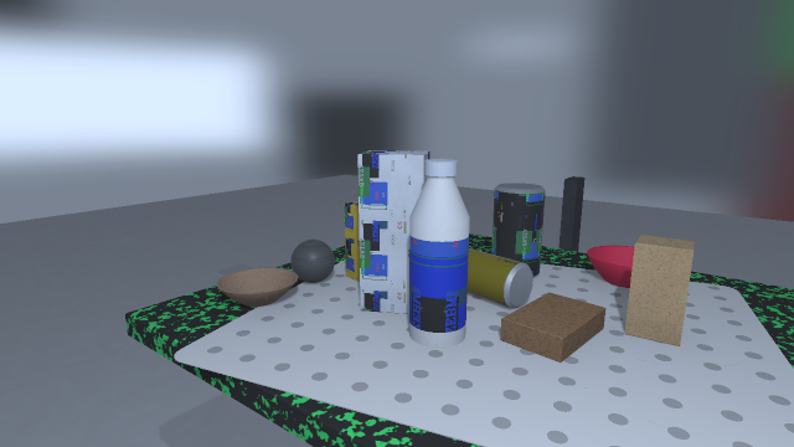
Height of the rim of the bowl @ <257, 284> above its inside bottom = 0.023 m
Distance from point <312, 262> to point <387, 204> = 0.149 m
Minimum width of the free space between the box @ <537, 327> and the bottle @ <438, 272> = 0.034 m
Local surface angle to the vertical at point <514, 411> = 90 degrees
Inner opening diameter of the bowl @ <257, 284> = 0.087 m
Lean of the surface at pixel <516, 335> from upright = 0 degrees
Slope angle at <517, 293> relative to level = 90 degrees
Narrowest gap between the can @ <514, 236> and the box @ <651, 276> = 0.146 m
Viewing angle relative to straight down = 77 degrees
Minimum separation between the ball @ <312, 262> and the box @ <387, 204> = 0.060 m
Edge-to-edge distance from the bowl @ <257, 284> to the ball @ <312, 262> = 0.009 m
